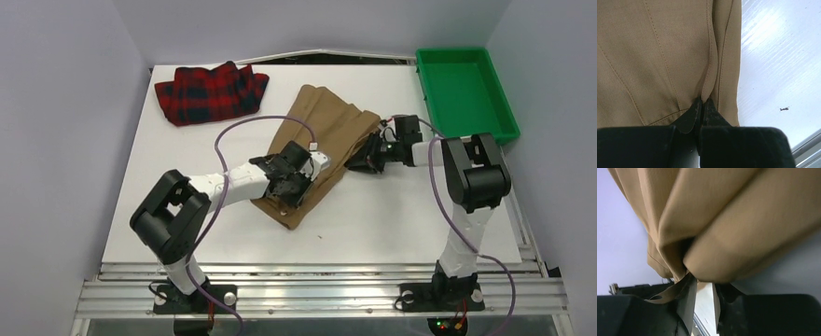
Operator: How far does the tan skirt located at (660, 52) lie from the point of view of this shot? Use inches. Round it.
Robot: 5 inches
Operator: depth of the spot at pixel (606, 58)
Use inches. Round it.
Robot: 5 inches
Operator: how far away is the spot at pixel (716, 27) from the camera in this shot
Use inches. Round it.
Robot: 5 inches
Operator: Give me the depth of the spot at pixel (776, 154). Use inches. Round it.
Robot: 1 inch
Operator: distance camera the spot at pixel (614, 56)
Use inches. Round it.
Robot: 5 inches
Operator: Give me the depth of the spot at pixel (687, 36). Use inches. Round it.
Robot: 5 inches
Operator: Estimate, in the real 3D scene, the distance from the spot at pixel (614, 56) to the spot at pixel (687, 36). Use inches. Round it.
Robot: 3 inches
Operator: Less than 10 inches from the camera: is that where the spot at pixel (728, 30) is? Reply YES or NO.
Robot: YES
